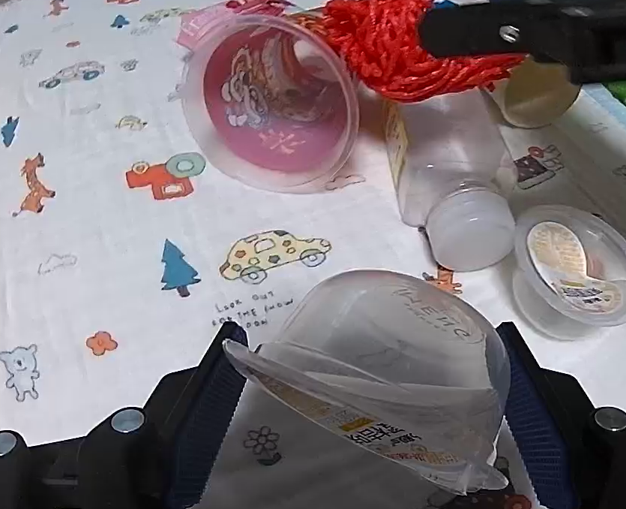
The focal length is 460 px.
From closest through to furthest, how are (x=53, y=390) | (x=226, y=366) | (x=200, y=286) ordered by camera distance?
1. (x=226, y=366)
2. (x=53, y=390)
3. (x=200, y=286)

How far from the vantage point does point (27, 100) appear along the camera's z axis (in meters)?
0.28

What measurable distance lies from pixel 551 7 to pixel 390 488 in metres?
0.17

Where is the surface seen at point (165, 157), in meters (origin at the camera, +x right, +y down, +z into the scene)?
(-0.086, -0.054, 0.252)

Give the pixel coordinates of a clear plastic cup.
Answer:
(390, 348)

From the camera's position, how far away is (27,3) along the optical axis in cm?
40.0

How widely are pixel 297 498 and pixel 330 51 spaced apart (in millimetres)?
178

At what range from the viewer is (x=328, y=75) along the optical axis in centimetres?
20.1

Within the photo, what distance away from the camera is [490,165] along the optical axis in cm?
20.7

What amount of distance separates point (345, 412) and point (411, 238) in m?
0.16

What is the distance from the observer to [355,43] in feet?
0.63

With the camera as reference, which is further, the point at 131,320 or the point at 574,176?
the point at 574,176

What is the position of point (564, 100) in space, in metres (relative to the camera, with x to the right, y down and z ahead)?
(0.179, -0.109, 0.283)

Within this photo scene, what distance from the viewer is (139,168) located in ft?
0.81

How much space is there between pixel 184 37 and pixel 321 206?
0.17 m

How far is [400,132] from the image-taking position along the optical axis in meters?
0.23

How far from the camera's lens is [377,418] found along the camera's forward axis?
0.08 m

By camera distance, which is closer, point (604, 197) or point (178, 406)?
point (178, 406)
